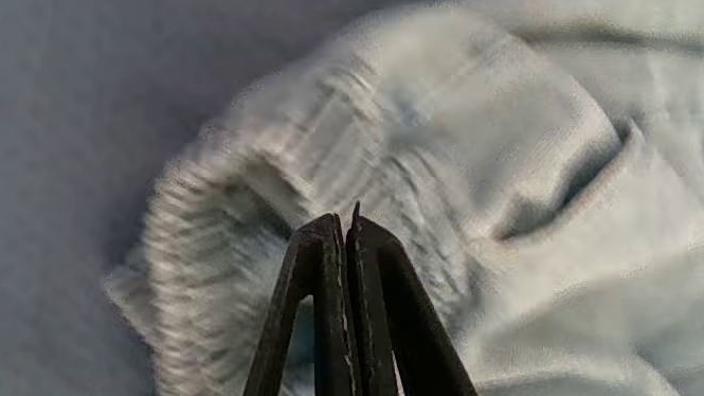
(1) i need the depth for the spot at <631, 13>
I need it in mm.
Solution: The depth is 310 mm.
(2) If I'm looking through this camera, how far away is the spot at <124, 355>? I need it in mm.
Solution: 246 mm.
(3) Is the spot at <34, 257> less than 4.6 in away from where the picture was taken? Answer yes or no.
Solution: No.
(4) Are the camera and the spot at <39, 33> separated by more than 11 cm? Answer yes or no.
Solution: Yes.
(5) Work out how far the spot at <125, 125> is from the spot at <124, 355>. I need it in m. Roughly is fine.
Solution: Around 0.09 m.
